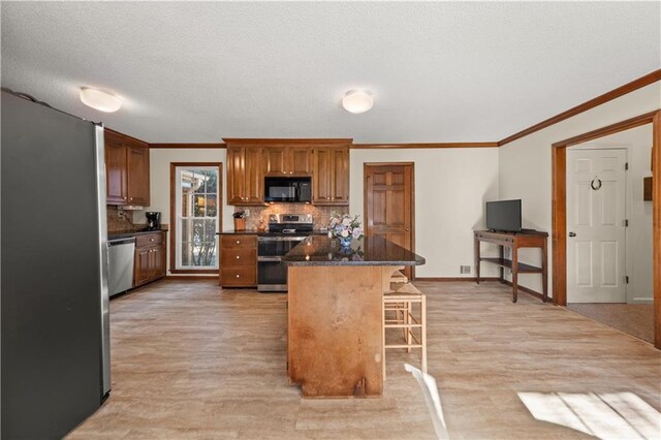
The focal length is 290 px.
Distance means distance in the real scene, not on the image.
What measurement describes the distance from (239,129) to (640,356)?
4.94m

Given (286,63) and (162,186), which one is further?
(162,186)

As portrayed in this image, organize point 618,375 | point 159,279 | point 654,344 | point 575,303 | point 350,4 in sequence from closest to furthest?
point 350,4
point 618,375
point 654,344
point 575,303
point 159,279

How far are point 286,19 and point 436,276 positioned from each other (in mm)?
4508

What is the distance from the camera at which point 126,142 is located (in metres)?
4.58

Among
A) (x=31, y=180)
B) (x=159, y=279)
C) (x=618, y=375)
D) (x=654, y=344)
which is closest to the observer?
(x=31, y=180)

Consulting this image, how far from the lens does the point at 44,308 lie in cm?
143

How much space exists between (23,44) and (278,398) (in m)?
3.08

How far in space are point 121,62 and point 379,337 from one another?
2.90 meters

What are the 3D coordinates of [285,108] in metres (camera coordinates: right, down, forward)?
(-0.53, -1.30, 3.36)

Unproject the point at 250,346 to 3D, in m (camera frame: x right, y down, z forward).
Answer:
(-0.72, 1.14, 2.58)

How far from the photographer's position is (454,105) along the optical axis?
327 centimetres

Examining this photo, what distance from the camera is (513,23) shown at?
1859 millimetres

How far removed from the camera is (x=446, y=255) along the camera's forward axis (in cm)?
506

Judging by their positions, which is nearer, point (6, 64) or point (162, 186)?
point (6, 64)

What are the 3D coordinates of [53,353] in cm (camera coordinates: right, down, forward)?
(-142, 69, 147)

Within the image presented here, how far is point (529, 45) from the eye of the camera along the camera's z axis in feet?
6.87

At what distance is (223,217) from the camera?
16.5 ft

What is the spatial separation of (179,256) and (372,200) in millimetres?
3600

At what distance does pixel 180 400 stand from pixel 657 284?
3968 mm

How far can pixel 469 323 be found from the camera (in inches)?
122

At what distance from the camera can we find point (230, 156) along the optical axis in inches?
187

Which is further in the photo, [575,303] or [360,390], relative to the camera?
[575,303]
